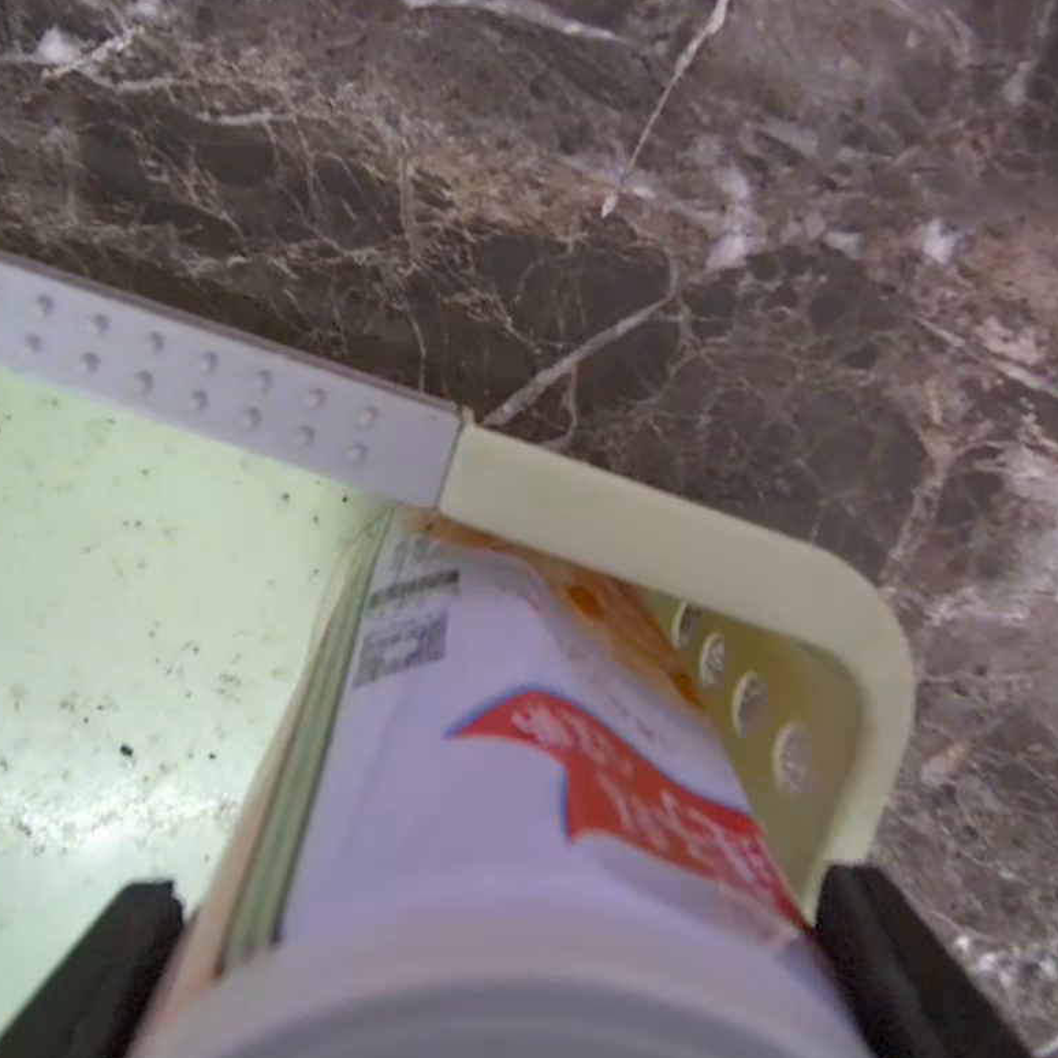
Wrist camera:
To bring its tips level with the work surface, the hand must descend 103 millimeters.
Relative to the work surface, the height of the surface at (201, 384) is 83 millimeters.
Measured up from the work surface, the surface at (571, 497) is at 81 millimeters.
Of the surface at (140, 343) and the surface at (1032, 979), the surface at (1032, 979) is lower.
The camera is 189 millimeters above the work surface.
